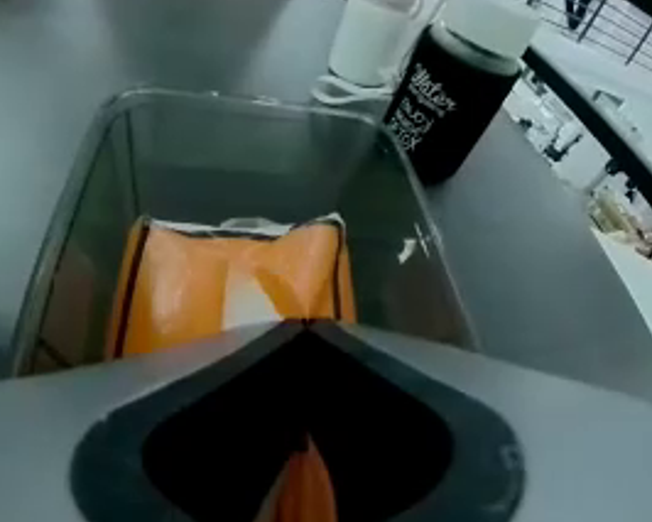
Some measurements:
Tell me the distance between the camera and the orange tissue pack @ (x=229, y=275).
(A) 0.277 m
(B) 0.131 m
(B) 0.131 m
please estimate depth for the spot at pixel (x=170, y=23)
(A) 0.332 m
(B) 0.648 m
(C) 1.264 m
(A) 0.332 m
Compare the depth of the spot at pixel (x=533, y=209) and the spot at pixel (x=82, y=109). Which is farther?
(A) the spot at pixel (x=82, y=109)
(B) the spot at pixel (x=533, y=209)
(B) the spot at pixel (x=533, y=209)
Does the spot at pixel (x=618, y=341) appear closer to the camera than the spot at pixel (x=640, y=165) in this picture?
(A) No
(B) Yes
(B) Yes
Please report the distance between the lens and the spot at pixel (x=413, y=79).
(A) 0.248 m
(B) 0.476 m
(A) 0.248 m
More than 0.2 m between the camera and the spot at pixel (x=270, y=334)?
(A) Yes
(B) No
(B) No
